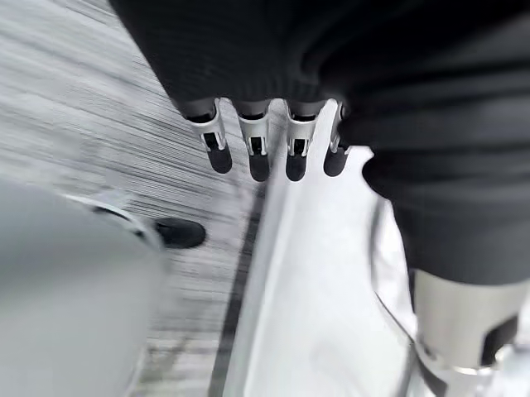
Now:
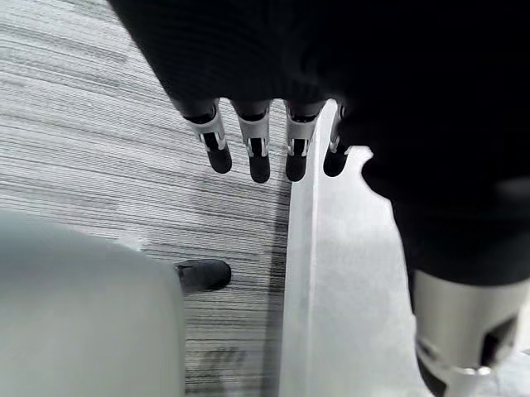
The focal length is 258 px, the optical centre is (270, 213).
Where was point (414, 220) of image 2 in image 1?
on the gripper
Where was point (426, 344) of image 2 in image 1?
on the gripper
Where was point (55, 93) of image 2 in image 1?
out of view
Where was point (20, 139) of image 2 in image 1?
out of view
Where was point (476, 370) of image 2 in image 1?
on the gripper
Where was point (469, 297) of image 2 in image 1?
on the gripper
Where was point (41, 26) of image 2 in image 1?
out of view
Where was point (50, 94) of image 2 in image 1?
out of view
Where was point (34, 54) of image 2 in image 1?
out of view
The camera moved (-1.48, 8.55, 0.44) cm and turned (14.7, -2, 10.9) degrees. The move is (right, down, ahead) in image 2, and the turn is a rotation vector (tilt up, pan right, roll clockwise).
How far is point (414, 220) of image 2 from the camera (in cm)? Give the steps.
In image 1: it moves with the camera, so can't triangulate
Depth by eye ≈ 6.6 cm
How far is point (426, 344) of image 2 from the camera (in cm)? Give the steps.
In image 1: it moves with the camera, so can't triangulate
Depth by eye ≈ 8.5 cm
